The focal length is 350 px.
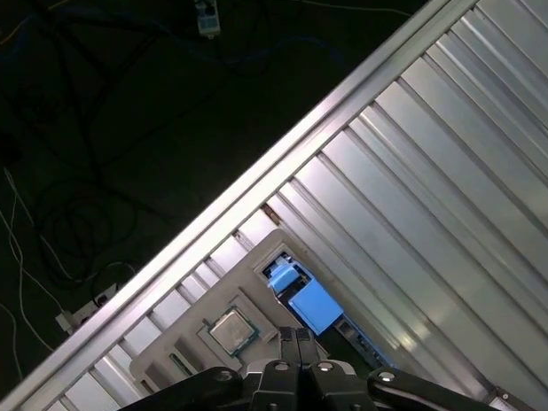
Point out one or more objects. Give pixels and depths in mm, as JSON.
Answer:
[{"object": "blue-framed disk", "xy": [310, 302], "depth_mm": 201}, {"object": "grey holder", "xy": [188, 346], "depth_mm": 340}]

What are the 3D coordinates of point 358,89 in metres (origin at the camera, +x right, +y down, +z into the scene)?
(0.090, -0.124, 0.374)

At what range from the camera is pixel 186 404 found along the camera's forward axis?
0.092 meters

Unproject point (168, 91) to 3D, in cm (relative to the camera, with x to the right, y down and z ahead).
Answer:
(-35.9, -38.6, 118.6)

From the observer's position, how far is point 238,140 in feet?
3.890

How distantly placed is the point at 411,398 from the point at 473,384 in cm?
33.7

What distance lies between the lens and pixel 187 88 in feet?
3.903

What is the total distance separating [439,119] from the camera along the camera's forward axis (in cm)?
37.5

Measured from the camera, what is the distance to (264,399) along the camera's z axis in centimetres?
8.8

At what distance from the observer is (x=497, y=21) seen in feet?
1.260

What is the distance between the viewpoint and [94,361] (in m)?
0.347

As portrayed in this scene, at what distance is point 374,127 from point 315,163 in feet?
0.245

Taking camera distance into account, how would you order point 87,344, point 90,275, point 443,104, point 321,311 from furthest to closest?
point 90,275 → point 443,104 → point 87,344 → point 321,311

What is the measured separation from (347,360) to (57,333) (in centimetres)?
126.2

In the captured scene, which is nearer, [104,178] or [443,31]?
[443,31]

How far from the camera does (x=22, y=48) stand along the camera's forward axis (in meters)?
1.170

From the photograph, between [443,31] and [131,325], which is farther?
[443,31]

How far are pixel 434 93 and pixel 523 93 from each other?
0.100 m
